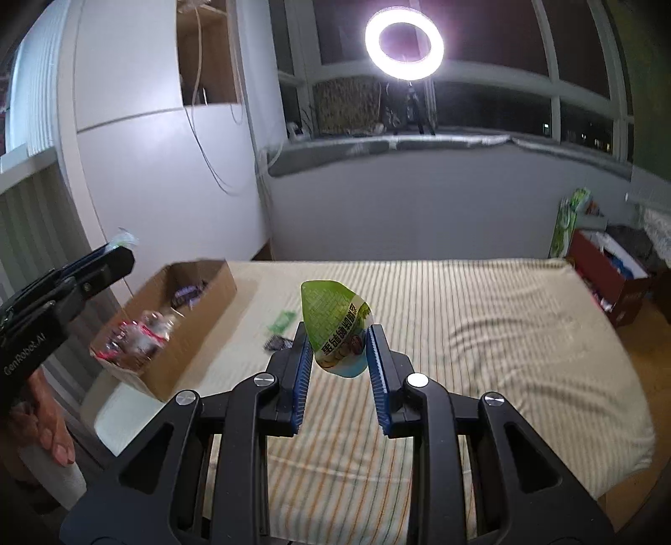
**Question:** How long is the green packet at pixel x=336, y=317 in actual size?
**Answer:** 4.6 centimetres or so.

**Question:** Compute the depth of the cardboard box at pixel x=159, y=377 in camera coordinates.
**Answer:** 23.1 centimetres, roughly.

**Question:** How far is the green packet at pixel x=336, y=317 to the cardboard box at pixel x=159, y=377?
**Answer:** roughly 26.2 centimetres

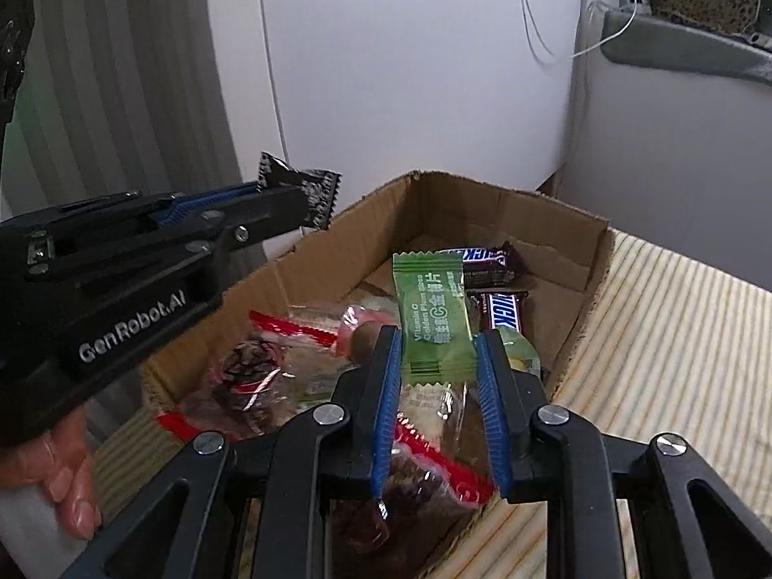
**Question:** Compute the depth of the green candy packet at pixel x=427, y=280 in camera coordinates.
**Answer:** 13.4 centimetres, roughly.

**Question:** How far is the cardboard box at pixel x=424, y=211 to the green candy packet at pixel x=427, y=280?
**Answer:** roughly 19.6 centimetres

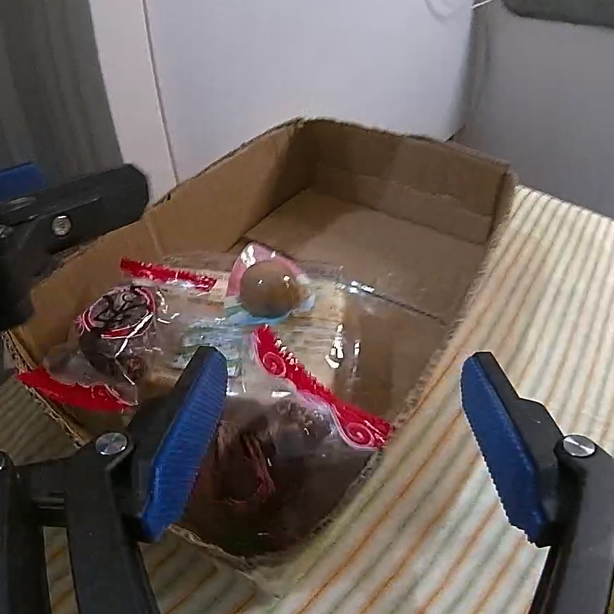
**Question:** Compute the depth of the cardboard box at pixel x=407, y=212 in camera coordinates.
**Answer:** 30.3 centimetres, roughly.

**Question:** How far is the cardboard box at pixel x=407, y=212 to the brown ball-shaped sweet at pixel x=268, y=289?
**Answer:** roughly 14.9 centimetres

